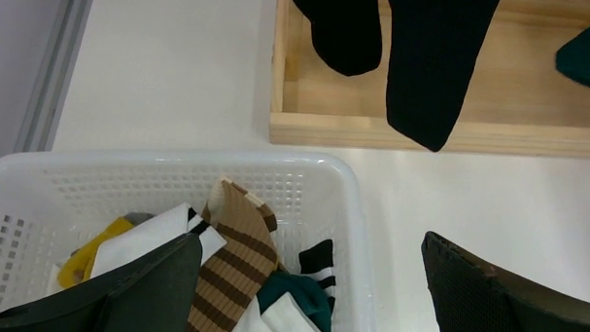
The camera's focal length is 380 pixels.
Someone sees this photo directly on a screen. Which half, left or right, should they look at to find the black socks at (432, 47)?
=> right
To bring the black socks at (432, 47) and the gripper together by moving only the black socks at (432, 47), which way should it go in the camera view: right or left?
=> left
